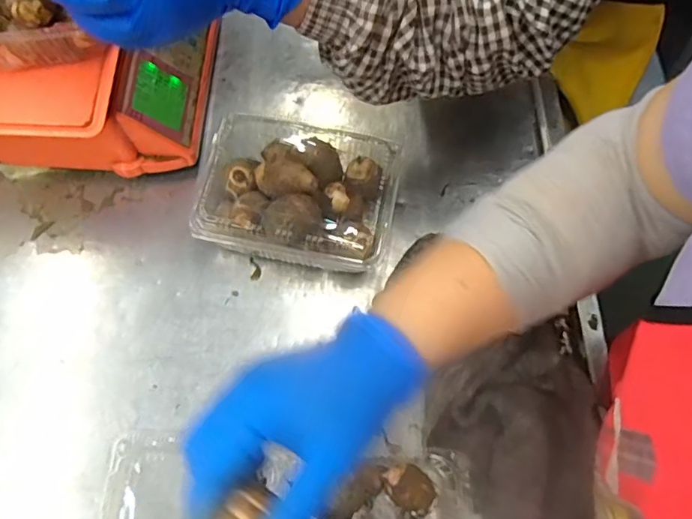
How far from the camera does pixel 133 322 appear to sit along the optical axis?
1.674 feet

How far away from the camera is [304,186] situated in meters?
0.484

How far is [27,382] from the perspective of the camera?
49.5 centimetres

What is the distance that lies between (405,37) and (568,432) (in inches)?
13.16

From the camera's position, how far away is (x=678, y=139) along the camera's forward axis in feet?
0.898

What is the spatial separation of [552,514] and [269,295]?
0.300m

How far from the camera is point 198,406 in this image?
1.598 feet

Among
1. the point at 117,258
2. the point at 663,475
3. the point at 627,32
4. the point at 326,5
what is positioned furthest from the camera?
the point at 627,32

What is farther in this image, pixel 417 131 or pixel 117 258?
pixel 417 131

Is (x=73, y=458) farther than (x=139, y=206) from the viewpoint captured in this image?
No

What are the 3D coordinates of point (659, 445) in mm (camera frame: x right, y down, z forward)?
(134, 80, 239)

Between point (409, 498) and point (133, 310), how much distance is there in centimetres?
29.4

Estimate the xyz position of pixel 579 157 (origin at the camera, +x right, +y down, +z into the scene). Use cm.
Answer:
(14.0, -6.1, 33.6)

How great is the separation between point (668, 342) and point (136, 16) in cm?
35.0

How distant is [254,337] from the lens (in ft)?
1.668

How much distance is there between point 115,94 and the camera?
0.472m

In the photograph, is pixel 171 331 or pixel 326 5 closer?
pixel 326 5

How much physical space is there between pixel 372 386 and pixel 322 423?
0.034 meters

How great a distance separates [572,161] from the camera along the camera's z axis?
1.104 ft

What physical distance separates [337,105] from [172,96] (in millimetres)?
168

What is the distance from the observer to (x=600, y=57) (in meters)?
0.608

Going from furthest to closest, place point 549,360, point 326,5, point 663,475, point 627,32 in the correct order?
point 627,32 → point 549,360 → point 326,5 → point 663,475

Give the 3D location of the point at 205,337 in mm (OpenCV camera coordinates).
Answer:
(-128, 71, 508)
